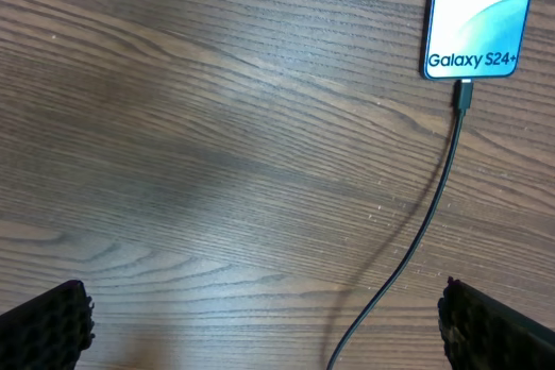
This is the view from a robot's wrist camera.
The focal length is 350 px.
**From the fingertips, how far forward (along the gripper axis) is the phone? Measure in meters. Format: JSON**
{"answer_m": 0.201}

**Which way to the phone from the tool tip, left or right? Format: JSON**
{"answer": "right"}

**wrist camera: gripper needs up or down to point at the phone? Format: JSON**
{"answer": "up"}

